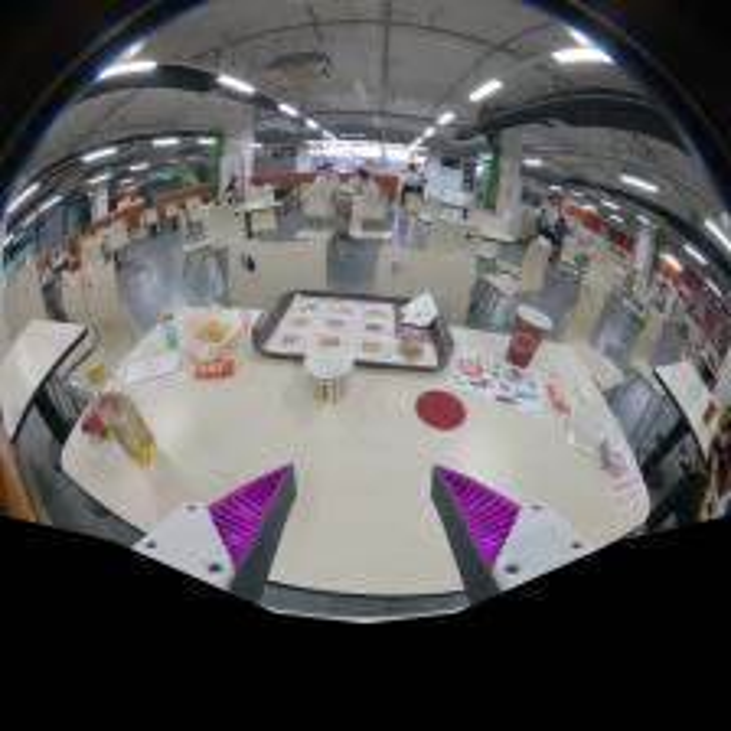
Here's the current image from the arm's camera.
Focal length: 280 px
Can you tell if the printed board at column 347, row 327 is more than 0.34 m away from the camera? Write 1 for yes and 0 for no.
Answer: 1
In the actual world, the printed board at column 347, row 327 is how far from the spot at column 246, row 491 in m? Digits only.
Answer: 0.57
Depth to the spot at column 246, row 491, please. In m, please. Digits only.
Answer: 0.11
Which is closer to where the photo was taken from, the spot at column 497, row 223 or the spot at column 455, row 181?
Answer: spot at column 497, row 223
